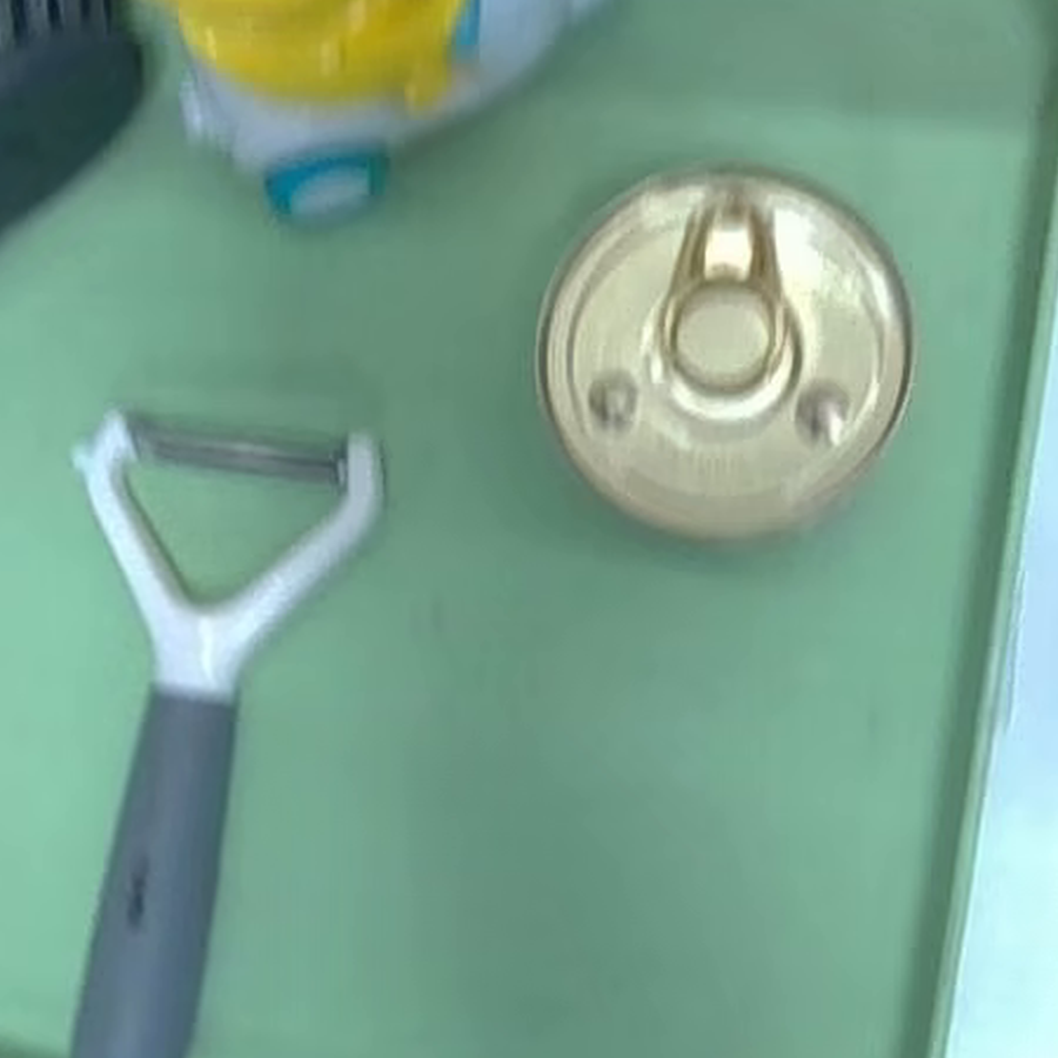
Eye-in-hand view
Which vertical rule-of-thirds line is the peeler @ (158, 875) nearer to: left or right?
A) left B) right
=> A
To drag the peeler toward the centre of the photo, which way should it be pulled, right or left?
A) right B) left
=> A
